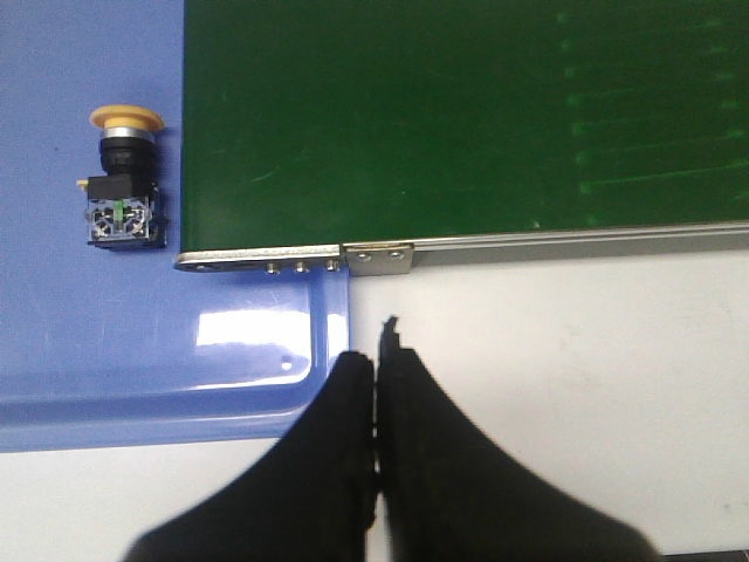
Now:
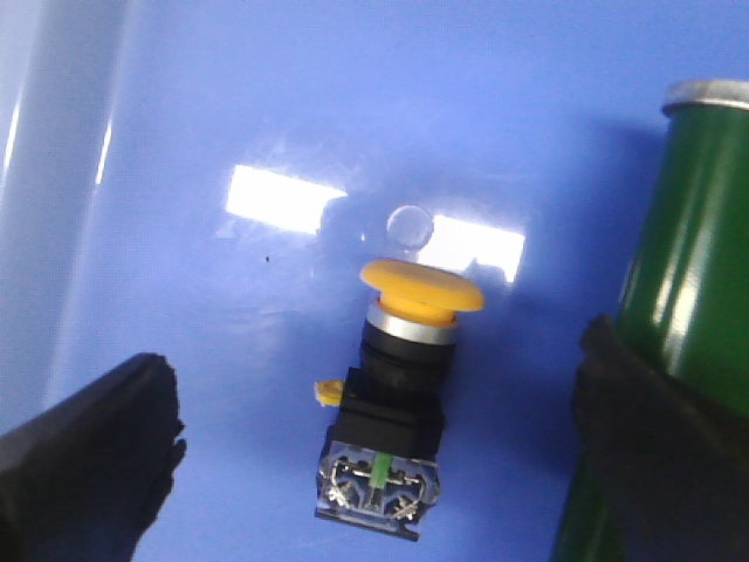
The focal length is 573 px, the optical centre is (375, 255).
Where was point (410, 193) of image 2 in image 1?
[127, 91]
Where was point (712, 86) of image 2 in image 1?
out of view
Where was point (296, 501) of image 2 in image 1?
[97, 274]
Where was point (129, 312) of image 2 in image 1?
out of view
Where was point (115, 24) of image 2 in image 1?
out of view
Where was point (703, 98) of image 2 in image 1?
out of view
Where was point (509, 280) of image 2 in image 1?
hidden
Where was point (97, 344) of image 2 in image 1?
out of view
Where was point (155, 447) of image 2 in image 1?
on the gripper
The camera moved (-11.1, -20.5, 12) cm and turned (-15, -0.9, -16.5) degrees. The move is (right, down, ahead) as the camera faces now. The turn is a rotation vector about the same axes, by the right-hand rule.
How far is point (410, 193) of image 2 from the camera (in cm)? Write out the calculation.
Same point in image 1: (127, 91)
Lens distortion: small
Corrected for the turn = (127, 91) rotated by (15, 0.9, 16.5) degrees = (192, -161)
Disparity in y = -161 - 193 = -354 px
Pixels from centre = -161 - 255 = -416 px
Depth = (focal length · move down - pixels from centre · move ahead) / disparity = (573 · (-20.5) - (-416) · 12) / (-354) = (-11746.5 - (-4992)) / (-354) = -6754.5 / (-354) = 19.1 cm
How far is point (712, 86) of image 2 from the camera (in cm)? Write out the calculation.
Same point in image 1: out of view, so can't triangulate
Estimated depth ≈ 12.9 cm
